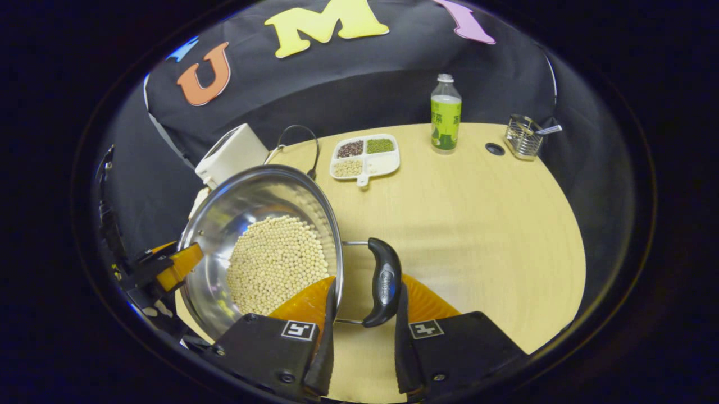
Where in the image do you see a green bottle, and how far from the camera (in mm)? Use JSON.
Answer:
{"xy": [445, 115], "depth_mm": 287}

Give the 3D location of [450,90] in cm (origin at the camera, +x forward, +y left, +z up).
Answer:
(24.5, -17.1, 25.1)

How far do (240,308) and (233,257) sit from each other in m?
0.097

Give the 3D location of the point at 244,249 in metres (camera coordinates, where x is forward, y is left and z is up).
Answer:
(0.237, 0.186, -0.078)

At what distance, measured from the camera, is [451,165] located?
351mm

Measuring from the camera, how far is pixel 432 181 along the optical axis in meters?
0.339

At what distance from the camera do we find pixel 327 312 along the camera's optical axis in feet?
0.289

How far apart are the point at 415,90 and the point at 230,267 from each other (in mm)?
696

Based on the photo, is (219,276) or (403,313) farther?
(219,276)

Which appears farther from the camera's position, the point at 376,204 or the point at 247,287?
the point at 376,204

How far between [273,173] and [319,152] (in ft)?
0.977

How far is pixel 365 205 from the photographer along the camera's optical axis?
1.125ft

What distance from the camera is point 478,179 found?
31.3 cm

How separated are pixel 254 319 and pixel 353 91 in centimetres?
61.8

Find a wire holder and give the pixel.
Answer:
(522, 137)

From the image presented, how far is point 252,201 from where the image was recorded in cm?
24.2

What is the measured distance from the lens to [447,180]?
1.089ft

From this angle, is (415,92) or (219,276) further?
(415,92)

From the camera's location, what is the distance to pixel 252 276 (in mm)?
211

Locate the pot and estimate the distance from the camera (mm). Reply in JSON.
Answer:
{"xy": [252, 197], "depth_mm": 238}

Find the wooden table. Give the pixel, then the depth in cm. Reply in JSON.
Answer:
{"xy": [478, 224], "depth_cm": 26.2}
